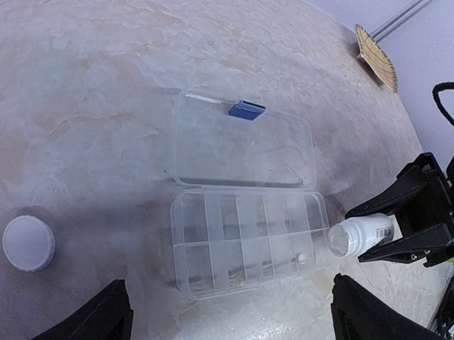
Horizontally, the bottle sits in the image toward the right.
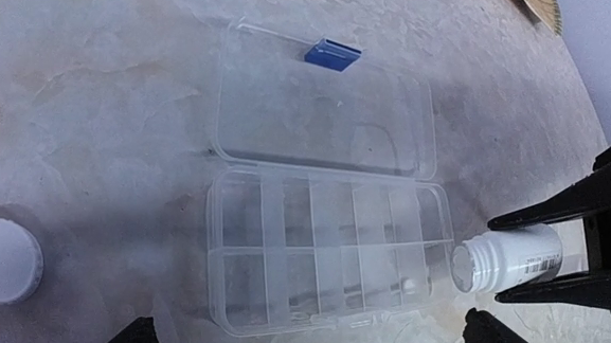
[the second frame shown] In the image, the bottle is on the right.
